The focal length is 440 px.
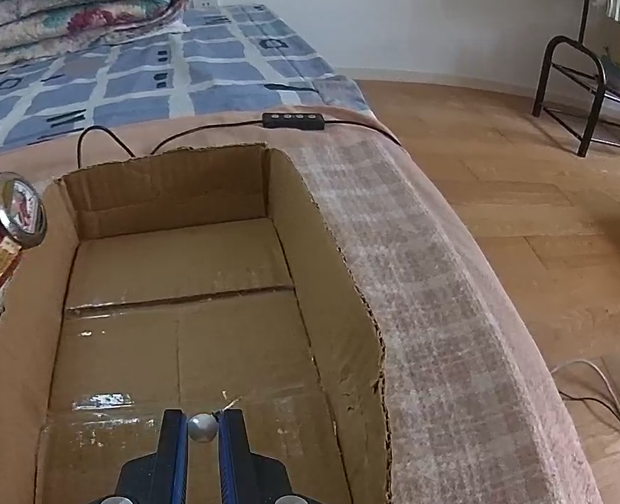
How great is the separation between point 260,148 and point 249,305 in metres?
0.115

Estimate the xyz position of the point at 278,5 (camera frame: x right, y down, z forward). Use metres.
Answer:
(-0.060, -0.877, 1.373)

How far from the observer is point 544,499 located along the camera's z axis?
0.587 ft

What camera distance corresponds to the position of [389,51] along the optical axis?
61.76 inches

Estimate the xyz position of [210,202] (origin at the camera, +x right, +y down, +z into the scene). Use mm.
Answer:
(-74, -38, 321)

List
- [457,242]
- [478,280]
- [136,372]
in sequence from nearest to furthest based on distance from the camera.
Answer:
1. [136,372]
2. [478,280]
3. [457,242]

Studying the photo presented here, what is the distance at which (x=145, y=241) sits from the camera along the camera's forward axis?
1.011 feet

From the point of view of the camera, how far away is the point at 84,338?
23.6 cm

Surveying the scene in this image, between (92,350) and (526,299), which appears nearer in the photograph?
(92,350)

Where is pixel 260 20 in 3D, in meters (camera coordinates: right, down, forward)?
(-0.098, -0.635, 1.072)

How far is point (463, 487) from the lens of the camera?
0.190 m

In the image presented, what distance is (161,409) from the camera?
0.206m

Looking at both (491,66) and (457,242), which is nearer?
(457,242)

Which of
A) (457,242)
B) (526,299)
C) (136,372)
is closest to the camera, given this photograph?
(136,372)

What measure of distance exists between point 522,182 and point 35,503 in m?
1.266

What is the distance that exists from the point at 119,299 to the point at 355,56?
1.548m

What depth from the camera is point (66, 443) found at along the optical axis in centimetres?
18.2

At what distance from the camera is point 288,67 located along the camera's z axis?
72.5 centimetres

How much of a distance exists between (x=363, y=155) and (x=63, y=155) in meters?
0.321

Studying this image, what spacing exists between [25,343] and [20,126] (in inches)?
20.27

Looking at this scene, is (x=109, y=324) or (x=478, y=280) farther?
(x=478, y=280)

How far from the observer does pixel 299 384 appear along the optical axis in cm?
22.6
